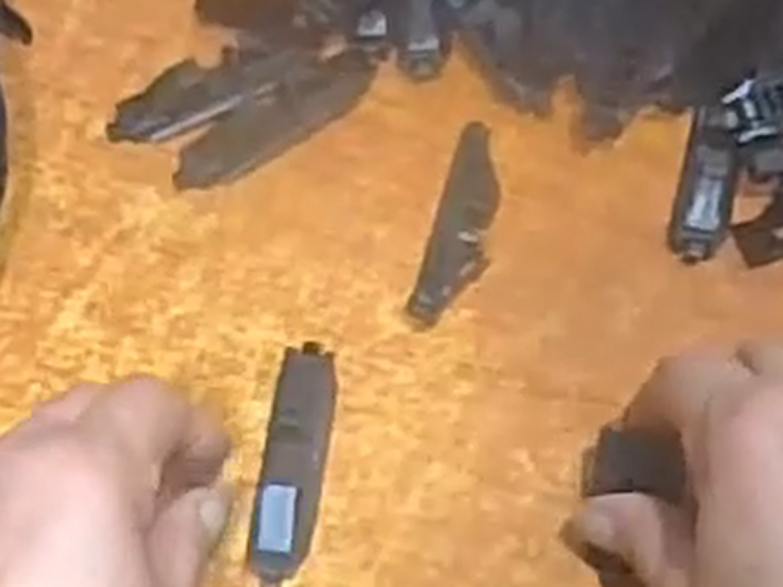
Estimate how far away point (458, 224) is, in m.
0.480
